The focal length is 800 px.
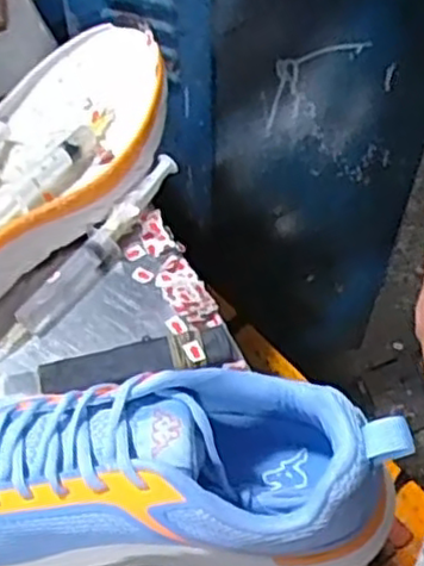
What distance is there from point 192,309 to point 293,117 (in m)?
0.341

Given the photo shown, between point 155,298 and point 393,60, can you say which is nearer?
point 155,298

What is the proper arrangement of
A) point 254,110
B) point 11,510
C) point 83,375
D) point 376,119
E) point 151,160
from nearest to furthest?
point 11,510, point 83,375, point 151,160, point 254,110, point 376,119

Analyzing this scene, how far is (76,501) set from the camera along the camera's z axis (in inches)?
13.97

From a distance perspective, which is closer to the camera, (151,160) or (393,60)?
(151,160)

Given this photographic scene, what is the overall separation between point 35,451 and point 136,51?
334 mm

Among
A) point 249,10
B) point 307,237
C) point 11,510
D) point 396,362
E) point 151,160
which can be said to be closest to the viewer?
point 11,510

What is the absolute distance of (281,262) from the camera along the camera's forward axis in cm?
98.7

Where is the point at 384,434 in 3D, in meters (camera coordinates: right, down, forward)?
(0.075, 0.067, 0.349)

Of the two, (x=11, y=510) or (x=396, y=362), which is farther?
(x=396, y=362)

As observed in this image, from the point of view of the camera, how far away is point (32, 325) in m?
0.509

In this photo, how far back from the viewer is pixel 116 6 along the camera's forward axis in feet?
2.253

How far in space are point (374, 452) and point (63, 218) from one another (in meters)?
0.273

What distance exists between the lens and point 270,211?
2.951 ft

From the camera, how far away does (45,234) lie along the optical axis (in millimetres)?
525

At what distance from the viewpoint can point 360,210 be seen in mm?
968

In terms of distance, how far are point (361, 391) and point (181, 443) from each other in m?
0.994

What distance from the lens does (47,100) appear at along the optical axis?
59.2 centimetres

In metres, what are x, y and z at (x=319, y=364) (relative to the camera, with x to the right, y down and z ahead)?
(0.171, 0.130, 1.275)

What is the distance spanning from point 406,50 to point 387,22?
5.3 centimetres

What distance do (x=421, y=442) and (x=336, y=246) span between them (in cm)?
39.5

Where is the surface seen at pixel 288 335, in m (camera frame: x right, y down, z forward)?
(0.109, 0.076, 1.145)

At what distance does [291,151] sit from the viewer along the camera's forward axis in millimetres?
829
